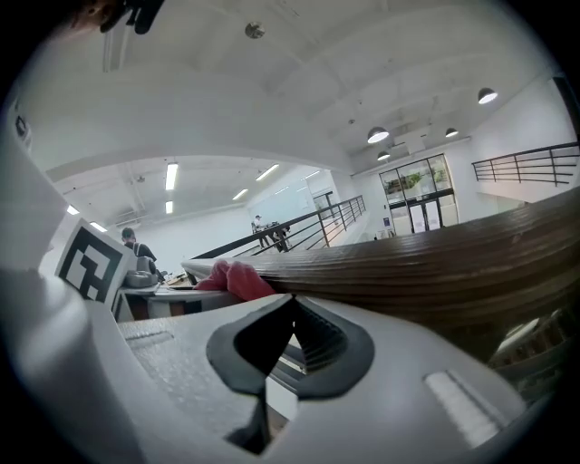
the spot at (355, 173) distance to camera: 623cm
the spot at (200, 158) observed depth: 332cm
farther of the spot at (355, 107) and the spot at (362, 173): the spot at (362, 173)
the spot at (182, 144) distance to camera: 102cm
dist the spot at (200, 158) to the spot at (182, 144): 308cm
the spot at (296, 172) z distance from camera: 536cm
